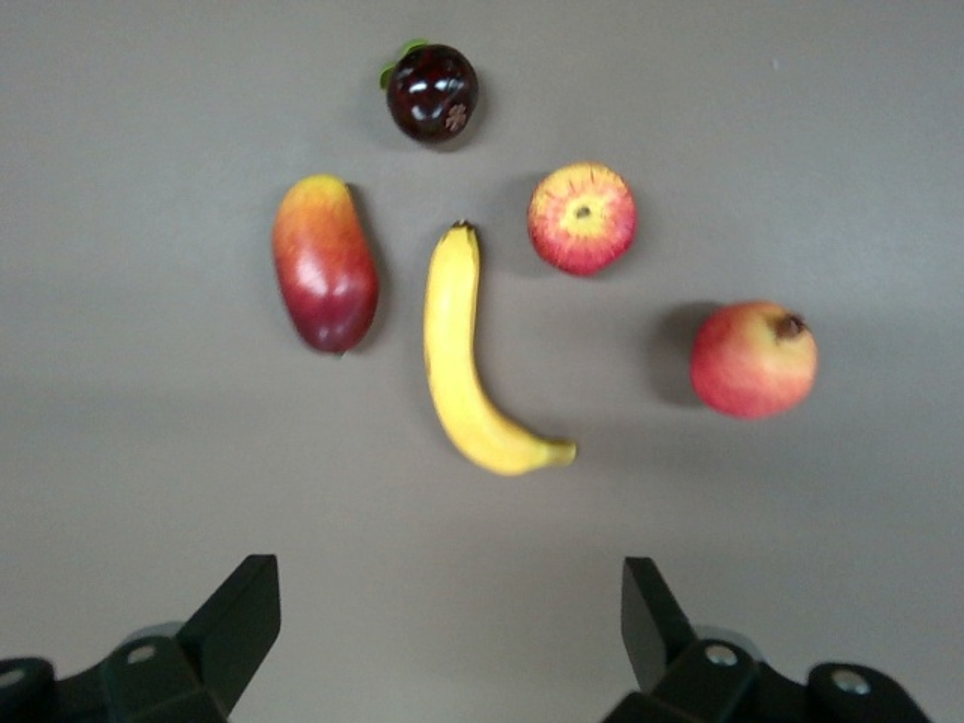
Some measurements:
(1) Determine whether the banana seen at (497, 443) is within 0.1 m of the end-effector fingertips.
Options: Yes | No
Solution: No
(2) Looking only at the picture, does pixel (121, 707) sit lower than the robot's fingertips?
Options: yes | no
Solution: yes
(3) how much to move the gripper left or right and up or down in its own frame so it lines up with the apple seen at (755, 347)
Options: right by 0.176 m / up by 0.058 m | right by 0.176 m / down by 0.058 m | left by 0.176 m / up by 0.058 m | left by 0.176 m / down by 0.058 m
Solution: right by 0.176 m / up by 0.058 m
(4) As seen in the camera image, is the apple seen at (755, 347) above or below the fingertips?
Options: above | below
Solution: above
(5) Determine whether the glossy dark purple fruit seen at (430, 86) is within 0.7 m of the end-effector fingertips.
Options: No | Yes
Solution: Yes
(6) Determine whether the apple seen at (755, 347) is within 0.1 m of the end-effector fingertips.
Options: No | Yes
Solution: No
